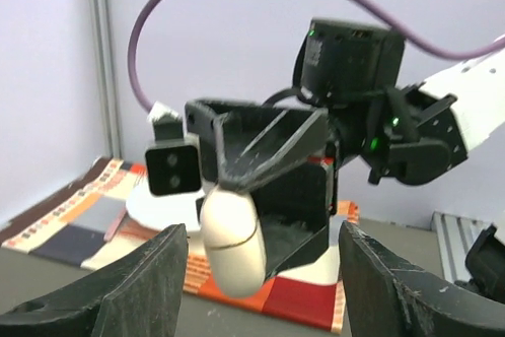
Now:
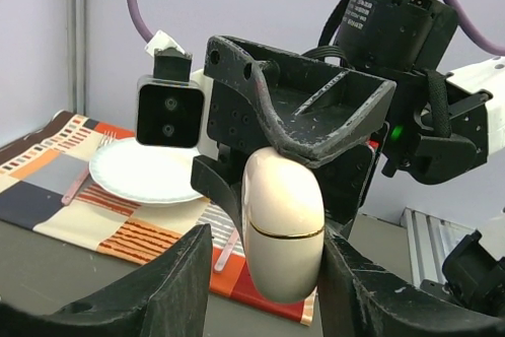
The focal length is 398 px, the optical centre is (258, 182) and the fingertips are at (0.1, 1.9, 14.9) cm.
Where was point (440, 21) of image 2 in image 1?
[387, 45]
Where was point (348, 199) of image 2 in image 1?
[317, 210]
